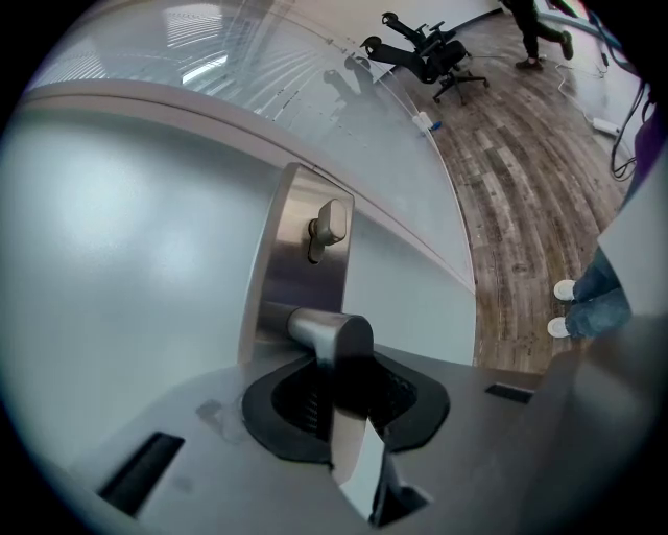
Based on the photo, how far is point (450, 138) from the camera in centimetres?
102.4

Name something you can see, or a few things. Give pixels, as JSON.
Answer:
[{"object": "tall steel backplate", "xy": [275, 261]}, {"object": "small thumb-turn", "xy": [328, 228]}, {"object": "black office chair", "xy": [428, 59]}, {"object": "brushed-metal lever handle", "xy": [332, 332]}]

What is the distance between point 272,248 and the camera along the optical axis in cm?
10.2

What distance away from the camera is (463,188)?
0.89 m

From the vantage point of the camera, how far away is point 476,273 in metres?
0.73

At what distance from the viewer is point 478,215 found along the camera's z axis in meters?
0.79
